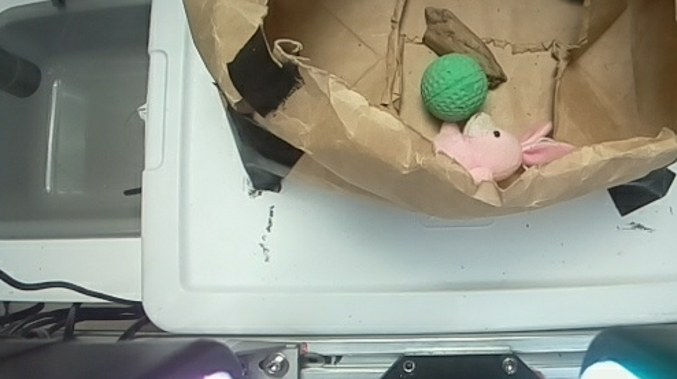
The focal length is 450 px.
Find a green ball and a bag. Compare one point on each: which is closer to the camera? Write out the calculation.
Green ball: at (454, 89), depth: about 25.2 cm
Bag: at (325, 123), depth: about 17.4 cm
Comparison: 17.4 < 25.2
Closer to the camera: bag
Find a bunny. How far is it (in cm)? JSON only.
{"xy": [491, 149], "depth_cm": 25.4}
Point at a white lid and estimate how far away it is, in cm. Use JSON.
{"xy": [462, 266], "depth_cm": 27.8}
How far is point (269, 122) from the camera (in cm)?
18.5
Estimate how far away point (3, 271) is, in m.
0.289
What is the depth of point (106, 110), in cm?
36.8
